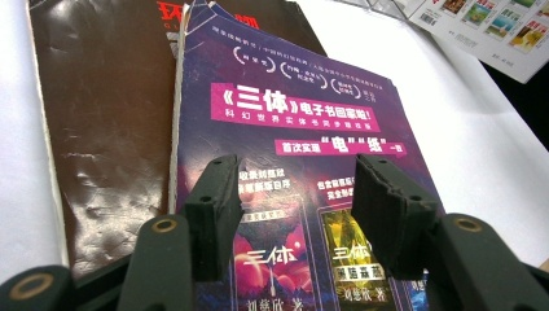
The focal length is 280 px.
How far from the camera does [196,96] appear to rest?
141 millimetres

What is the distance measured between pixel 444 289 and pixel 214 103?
0.123 meters

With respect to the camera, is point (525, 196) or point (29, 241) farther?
point (525, 196)

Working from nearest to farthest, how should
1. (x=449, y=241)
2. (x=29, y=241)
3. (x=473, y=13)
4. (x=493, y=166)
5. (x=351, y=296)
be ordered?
(x=449, y=241) < (x=29, y=241) < (x=351, y=296) < (x=493, y=166) < (x=473, y=13)

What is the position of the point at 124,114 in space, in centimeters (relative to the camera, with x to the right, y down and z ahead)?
(-7.2, -2.0, 13.6)

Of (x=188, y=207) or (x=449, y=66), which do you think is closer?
(x=188, y=207)

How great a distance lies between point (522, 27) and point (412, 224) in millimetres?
439

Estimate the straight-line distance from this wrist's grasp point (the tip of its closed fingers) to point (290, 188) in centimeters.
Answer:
3.4

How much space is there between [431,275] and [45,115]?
151 mm

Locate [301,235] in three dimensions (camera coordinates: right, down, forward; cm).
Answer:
(1.3, 3.8, 13.7)

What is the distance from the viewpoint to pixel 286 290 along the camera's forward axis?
0.395ft

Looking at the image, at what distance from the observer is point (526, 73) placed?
365 millimetres

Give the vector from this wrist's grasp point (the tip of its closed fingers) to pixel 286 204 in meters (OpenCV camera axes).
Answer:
(-0.003, 0.017, 0.028)

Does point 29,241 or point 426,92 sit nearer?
point 29,241

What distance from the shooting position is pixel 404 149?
0.211 meters

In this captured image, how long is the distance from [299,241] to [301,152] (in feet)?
0.167

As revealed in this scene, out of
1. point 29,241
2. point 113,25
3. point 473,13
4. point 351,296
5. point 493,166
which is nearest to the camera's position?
point 29,241

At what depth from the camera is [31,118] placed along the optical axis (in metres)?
0.118

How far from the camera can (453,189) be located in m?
0.253

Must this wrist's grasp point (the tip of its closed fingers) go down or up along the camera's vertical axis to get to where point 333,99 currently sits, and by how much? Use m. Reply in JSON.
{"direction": "up", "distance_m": 0.048}

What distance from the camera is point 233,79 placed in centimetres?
16.0

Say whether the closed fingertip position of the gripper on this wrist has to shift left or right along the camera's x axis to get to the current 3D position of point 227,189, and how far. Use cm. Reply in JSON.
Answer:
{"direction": "left", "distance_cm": 2.3}

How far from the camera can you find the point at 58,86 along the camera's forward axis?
126 mm

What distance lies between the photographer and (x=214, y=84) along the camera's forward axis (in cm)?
15.1

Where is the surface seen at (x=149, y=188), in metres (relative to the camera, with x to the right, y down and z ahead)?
(-0.056, 0.014, 0.125)

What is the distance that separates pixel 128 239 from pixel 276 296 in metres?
0.065

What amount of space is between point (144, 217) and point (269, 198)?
56 millimetres
